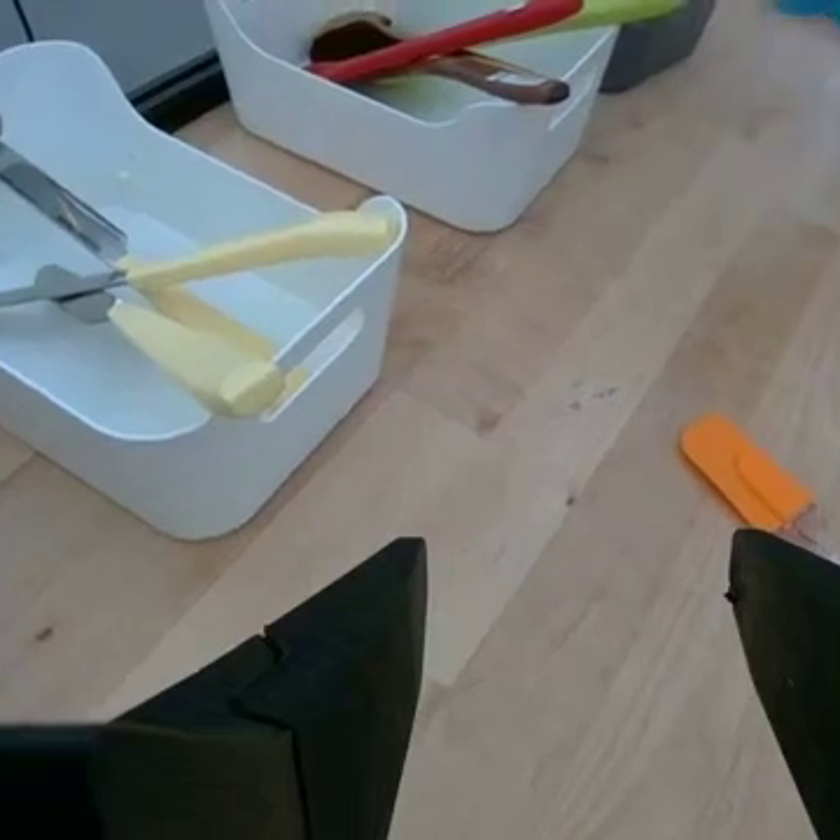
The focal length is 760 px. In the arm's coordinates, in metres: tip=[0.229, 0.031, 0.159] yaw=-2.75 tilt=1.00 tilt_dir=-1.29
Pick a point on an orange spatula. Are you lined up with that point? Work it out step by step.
Orange spatula: at (768, 498)
Spot straight below the gripper: (444, 796)
Gap right in the picture ≈ 0.129 m
Gap up in the picture ≈ 0.116 m
Picture right, in the arm's axes = (cos(yaw), sin(yaw)) = (cos(-2.75), sin(-2.75)) = (-0.924, -0.382)
Picture up, in the arm's axes = (-sin(yaw), cos(yaw)) = (0.382, -0.924)
Move = gap right · picture right + gap up · picture up = 0.129 · (-0.924, -0.382) + 0.116 · (0.382, -0.924) = (-0.075, -0.156) m
New position = tip + move = (0.229, 0.031) + (-0.075, -0.156) = (0.154, -0.125) m
Length of the move = √((-0.075)² + (-0.156)²) = 0.173 m
Lined up (within 0.02 m)? 0.173 ≥ 0.02, so no
